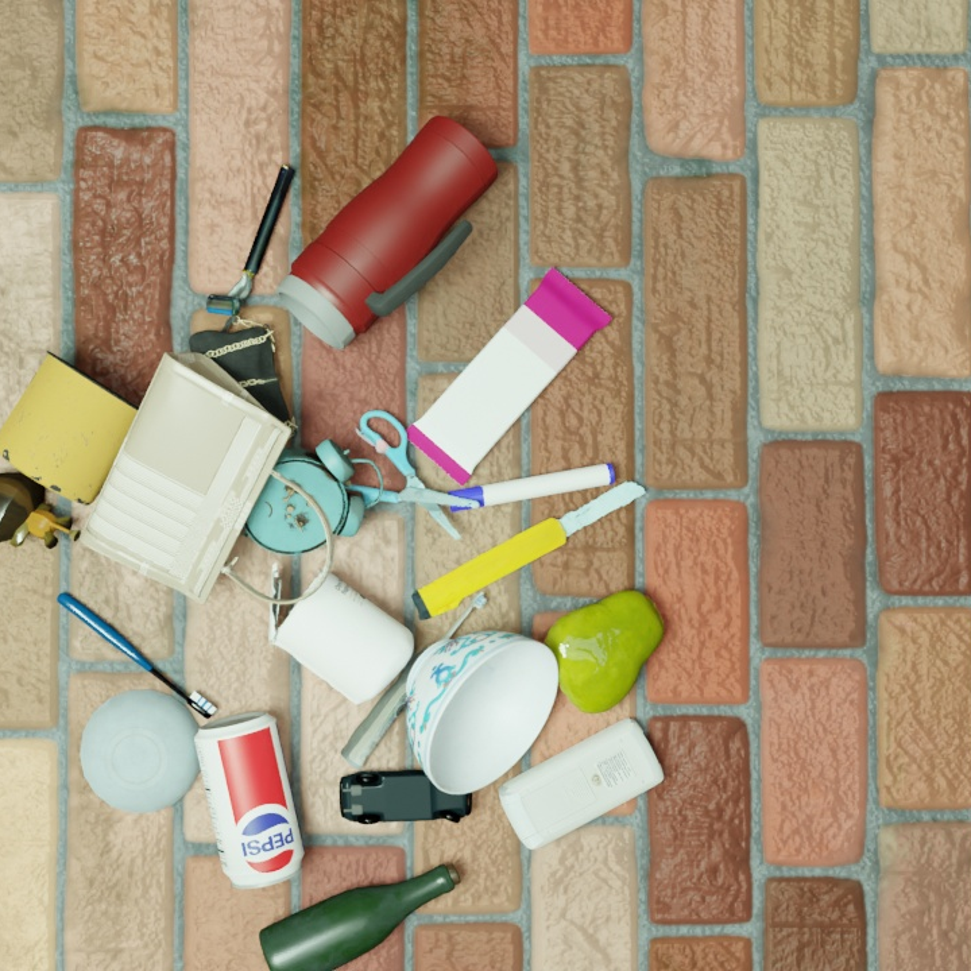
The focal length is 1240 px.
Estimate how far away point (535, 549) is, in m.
1.057
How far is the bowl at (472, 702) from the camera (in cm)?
102.4
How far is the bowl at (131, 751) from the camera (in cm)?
104.8
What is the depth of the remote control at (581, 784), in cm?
105.8
